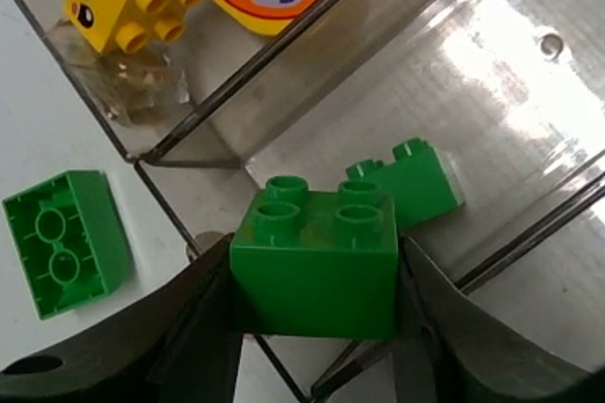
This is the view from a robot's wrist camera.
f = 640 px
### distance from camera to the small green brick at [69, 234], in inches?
approx. 9.2 in

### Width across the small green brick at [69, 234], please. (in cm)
approx. 3.8 cm

